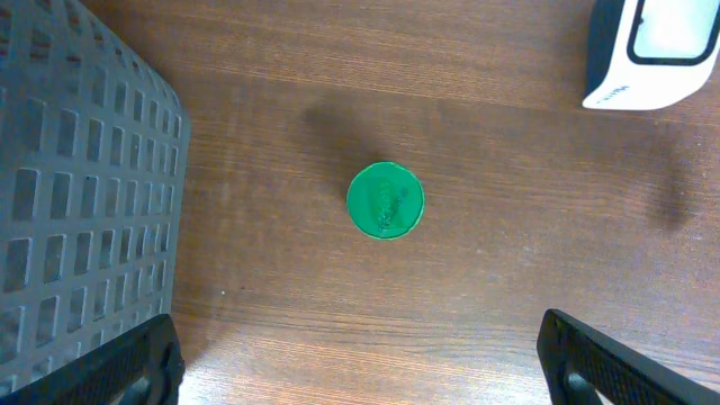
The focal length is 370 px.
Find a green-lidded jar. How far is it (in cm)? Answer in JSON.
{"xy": [386, 196], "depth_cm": 31.1}
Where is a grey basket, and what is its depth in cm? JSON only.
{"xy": [96, 125], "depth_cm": 24.1}
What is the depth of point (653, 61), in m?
0.322
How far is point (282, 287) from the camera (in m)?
0.395
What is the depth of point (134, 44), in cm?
40.7
